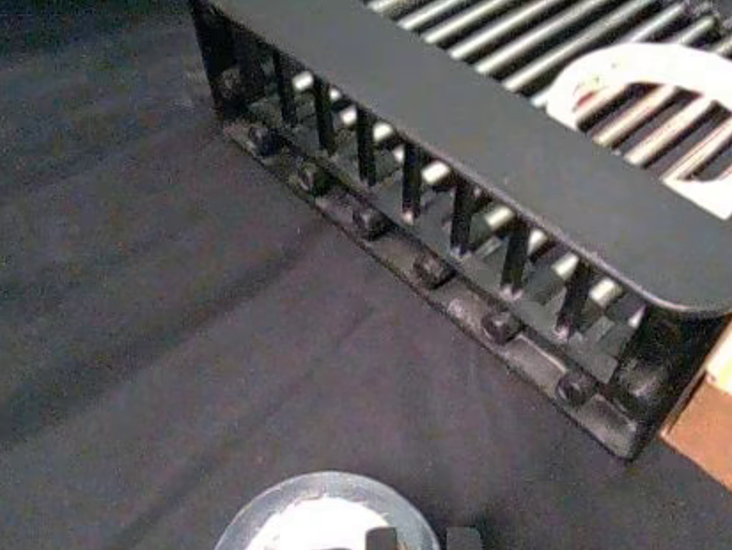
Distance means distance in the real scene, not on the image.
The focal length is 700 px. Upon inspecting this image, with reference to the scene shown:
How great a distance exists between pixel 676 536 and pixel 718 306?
9.0 cm

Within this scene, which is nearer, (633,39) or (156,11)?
(633,39)

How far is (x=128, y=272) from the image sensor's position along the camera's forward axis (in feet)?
0.862

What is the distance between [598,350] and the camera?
0.204 metres

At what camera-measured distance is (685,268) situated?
0.457ft

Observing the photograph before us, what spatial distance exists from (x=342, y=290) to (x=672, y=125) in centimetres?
15.0

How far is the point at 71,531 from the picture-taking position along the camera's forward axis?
0.654 feet

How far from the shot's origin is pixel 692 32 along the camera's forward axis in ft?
1.058

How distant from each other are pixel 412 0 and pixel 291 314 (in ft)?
0.572

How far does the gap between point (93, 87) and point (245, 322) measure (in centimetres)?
16.2

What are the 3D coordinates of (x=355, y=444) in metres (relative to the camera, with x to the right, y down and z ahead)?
(-0.003, 0.052, 0.212)

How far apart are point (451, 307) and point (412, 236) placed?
0.028 metres

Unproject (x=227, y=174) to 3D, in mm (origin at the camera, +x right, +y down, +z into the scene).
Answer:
(-57, -41, 294)

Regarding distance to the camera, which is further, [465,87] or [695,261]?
[465,87]

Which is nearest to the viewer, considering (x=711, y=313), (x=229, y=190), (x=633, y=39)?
(x=711, y=313)

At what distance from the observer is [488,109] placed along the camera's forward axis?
17.5cm

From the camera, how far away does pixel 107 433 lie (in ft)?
0.719

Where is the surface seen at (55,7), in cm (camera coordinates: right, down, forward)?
(-16.2, -13.9, 38.5)

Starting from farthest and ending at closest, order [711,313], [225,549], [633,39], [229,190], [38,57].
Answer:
[38,57] > [633,39] > [229,190] > [225,549] > [711,313]

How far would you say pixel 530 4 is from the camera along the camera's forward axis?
13.41 inches

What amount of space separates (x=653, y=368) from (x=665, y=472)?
41 millimetres

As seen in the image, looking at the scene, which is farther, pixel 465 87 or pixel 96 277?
pixel 96 277

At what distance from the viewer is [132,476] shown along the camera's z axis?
210mm
